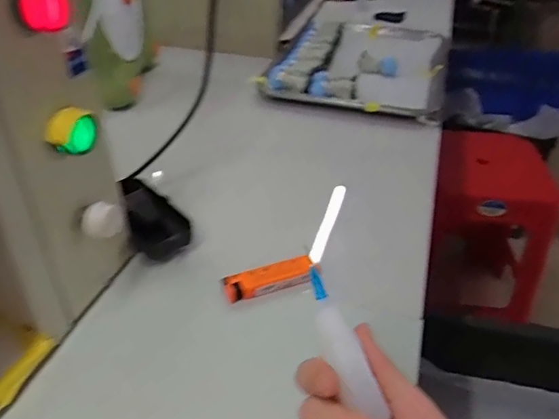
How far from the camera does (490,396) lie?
2.524 feet

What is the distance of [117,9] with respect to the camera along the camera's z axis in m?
0.644

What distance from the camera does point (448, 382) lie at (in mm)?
782

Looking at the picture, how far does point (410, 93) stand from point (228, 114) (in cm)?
26.8

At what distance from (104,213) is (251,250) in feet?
1.474

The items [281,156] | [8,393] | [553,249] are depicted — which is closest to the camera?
[8,393]

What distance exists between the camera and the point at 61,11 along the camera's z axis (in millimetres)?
280

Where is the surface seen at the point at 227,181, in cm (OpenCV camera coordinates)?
(-8.1, -4.4, 77.0)

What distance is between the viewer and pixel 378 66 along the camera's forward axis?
0.774 metres

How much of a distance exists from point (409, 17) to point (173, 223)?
3.054ft

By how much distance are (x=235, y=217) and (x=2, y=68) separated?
531 millimetres

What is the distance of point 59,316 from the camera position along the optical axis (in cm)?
35.6

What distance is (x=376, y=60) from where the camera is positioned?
0.776 meters

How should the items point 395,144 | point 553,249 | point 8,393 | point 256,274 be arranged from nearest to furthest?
point 8,393 → point 256,274 → point 395,144 → point 553,249

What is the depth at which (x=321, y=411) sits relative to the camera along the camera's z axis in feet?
0.821

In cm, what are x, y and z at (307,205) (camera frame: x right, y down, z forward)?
(4.1, -0.6, 72.1)

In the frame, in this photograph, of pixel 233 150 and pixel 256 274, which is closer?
pixel 256 274

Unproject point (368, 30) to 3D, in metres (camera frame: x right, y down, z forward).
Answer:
(0.159, -0.322, 0.888)

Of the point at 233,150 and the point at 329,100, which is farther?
the point at 233,150

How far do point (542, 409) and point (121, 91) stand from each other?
768 mm

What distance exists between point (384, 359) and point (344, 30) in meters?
0.728

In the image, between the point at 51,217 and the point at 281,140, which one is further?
the point at 281,140

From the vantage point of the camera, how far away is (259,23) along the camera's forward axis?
2.509 ft
